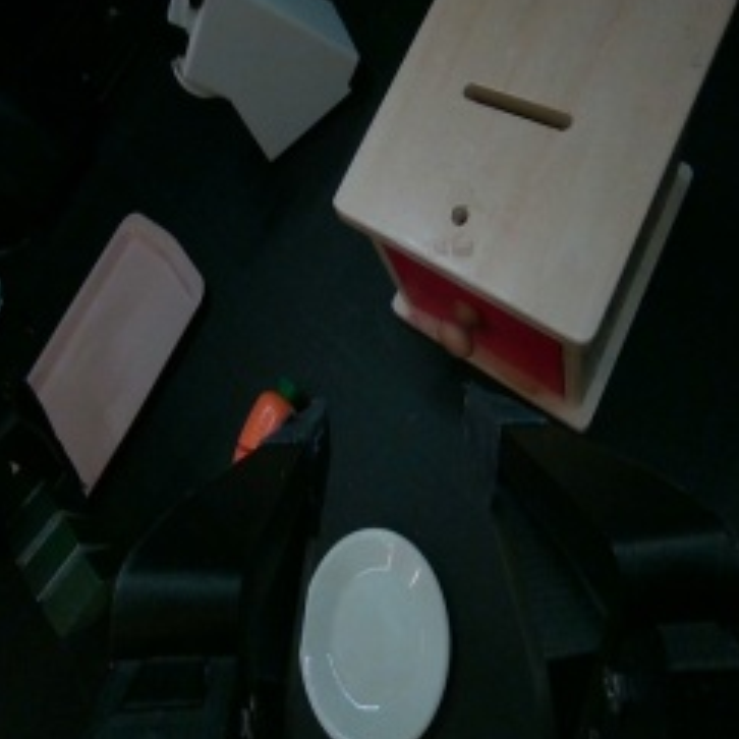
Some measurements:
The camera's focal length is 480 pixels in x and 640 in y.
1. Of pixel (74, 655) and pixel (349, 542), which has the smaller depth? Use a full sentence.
Out of pixel (74, 655) and pixel (349, 542), closest to the camera is pixel (349, 542).
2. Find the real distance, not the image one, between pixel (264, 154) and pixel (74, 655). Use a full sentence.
Pixel (264, 154) and pixel (74, 655) sit about 39.8 centimeters from each other.
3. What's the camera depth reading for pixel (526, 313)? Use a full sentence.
Pixel (526, 313) is at a depth of 24.2 centimeters.
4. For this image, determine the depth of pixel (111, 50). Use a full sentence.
The distance from the camera to pixel (111, 50) is 63.4 centimeters.
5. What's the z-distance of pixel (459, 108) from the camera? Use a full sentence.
In camera coordinates, pixel (459, 108) has a depth of 28.3 centimeters.
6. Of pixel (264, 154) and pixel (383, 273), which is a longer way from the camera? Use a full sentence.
Of pixel (264, 154) and pixel (383, 273), the one farther from the camera is pixel (264, 154).
